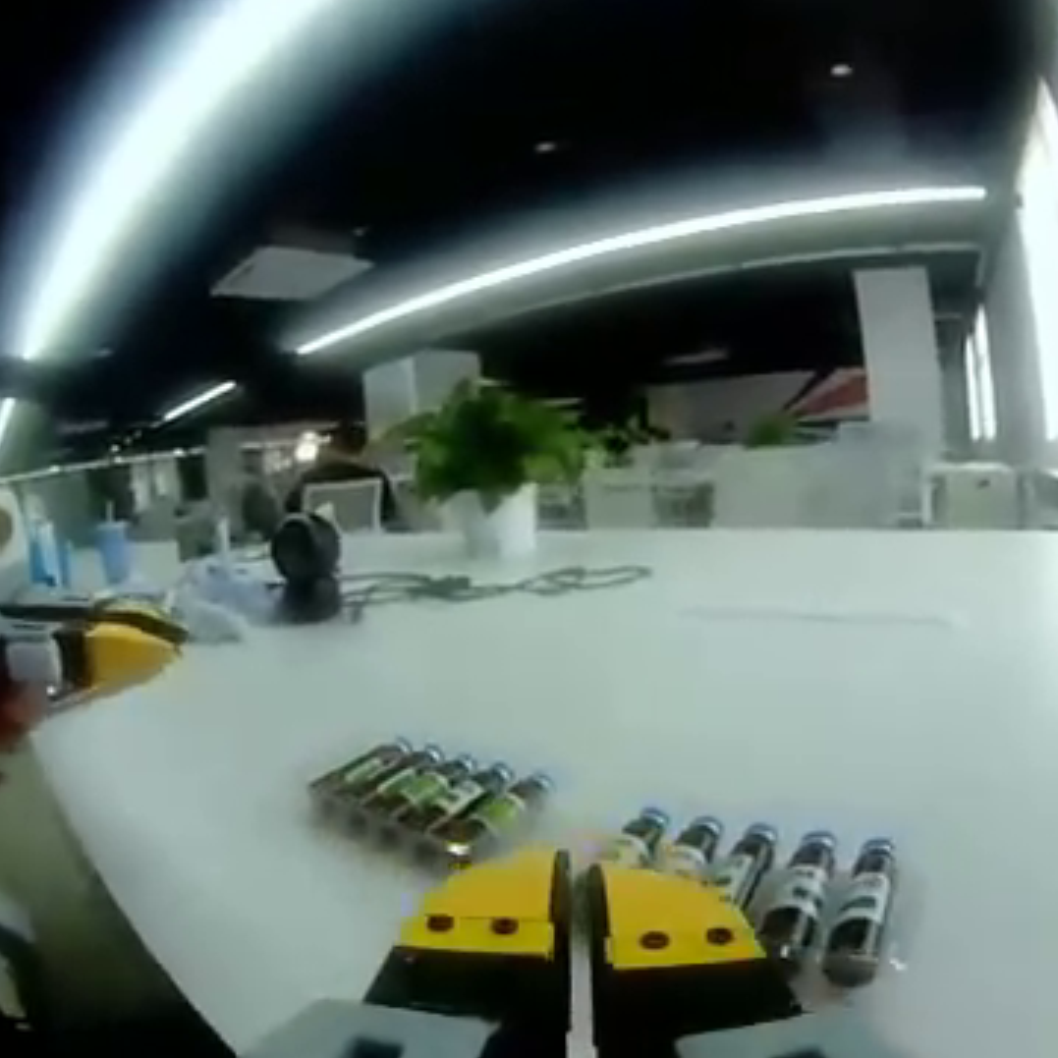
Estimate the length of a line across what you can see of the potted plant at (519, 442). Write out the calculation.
Real size: about 27.6 cm
Opposite edges: (446, 506), (562, 406)
Size in pixels = sqrt((562 - 446)^2 + (506 - 406)^2) = 153 px
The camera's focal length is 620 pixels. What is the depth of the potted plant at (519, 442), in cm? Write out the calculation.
Depth = focal length * real size / size in pixels = 620 * 27.6 / 153 = 111.8 cm
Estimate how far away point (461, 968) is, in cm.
6.8
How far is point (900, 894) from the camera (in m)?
0.193
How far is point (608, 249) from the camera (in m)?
4.262
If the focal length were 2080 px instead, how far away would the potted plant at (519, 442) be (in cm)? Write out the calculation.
Depth = focal length * real size / size in pixels = 2080 * 27.6 / 153 = 375.2 cm
